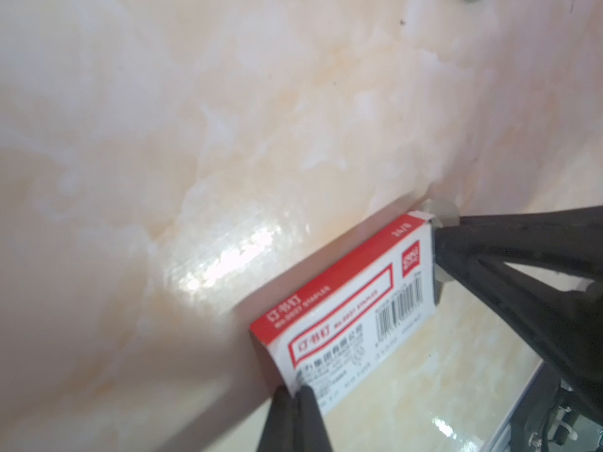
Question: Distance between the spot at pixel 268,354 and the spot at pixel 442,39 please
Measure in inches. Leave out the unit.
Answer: 4.6

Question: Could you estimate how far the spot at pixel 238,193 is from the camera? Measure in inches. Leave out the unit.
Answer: 3.3

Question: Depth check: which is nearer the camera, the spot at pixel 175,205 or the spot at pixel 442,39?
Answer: spot at pixel 175,205

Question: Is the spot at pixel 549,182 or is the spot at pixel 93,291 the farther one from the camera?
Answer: spot at pixel 549,182

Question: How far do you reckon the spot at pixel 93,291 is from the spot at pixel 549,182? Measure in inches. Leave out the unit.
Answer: 10.0

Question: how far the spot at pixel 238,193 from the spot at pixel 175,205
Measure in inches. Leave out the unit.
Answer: 0.6

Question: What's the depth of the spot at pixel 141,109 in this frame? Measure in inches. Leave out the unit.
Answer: 2.6

